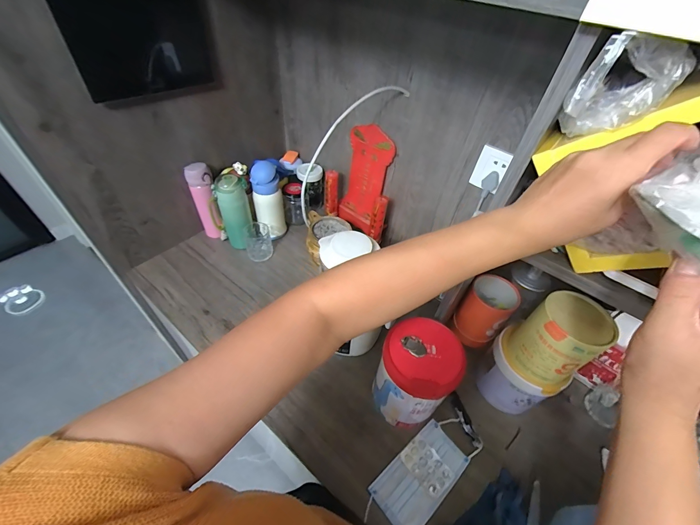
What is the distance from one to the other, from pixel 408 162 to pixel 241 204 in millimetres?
438

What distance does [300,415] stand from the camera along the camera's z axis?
0.584 metres

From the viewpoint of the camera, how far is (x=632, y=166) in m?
0.224

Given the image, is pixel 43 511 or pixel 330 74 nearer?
pixel 43 511

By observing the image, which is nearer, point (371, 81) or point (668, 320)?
point (668, 320)

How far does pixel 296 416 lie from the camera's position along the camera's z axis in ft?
1.908

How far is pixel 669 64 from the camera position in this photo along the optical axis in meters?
0.226

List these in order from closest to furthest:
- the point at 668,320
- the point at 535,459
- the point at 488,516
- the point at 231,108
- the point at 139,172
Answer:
the point at 668,320 < the point at 488,516 < the point at 535,459 < the point at 139,172 < the point at 231,108

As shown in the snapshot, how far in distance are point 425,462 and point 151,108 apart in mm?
888

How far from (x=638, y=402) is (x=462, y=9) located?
0.582 m

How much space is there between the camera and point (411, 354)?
48.1 cm

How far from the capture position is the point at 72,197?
2.077 feet

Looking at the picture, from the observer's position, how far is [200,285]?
798 millimetres

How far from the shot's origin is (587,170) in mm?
238

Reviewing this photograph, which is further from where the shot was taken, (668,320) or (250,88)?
(250,88)

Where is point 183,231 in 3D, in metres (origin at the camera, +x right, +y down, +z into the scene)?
(-0.482, -0.091, 0.883)

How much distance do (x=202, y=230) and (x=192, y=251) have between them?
83mm

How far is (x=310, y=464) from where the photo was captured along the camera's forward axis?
538 millimetres

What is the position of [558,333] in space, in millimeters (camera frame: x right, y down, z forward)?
(304, 104, 443)

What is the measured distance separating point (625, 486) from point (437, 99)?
63.5cm

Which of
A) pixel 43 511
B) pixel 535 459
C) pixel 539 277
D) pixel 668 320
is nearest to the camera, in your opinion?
pixel 43 511

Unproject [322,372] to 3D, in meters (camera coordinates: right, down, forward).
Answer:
(-0.059, 0.230, 0.637)

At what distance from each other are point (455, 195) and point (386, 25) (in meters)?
0.372
